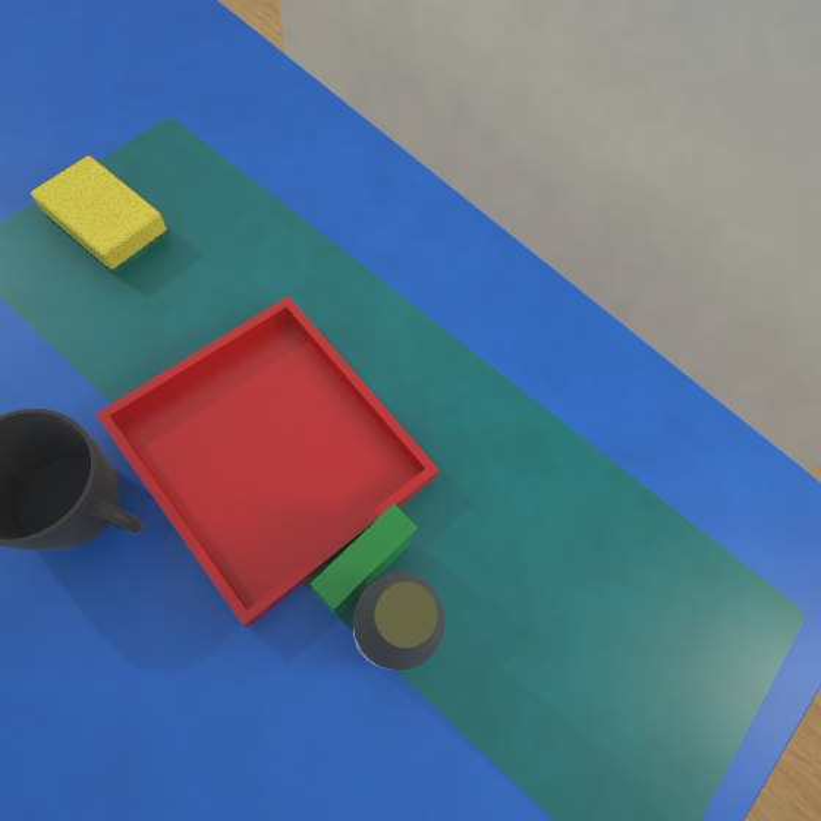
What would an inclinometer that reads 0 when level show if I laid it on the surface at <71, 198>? 0 deg
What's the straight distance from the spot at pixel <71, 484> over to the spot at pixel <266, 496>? 14 cm
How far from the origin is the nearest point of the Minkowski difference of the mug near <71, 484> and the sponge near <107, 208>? 15 cm
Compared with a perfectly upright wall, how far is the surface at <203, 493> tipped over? 90 deg
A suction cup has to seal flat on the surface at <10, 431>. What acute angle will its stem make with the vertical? 86 deg
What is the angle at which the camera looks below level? 66 deg
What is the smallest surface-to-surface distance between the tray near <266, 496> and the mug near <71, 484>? 1 cm
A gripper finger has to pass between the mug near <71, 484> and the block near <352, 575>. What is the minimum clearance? 12 cm
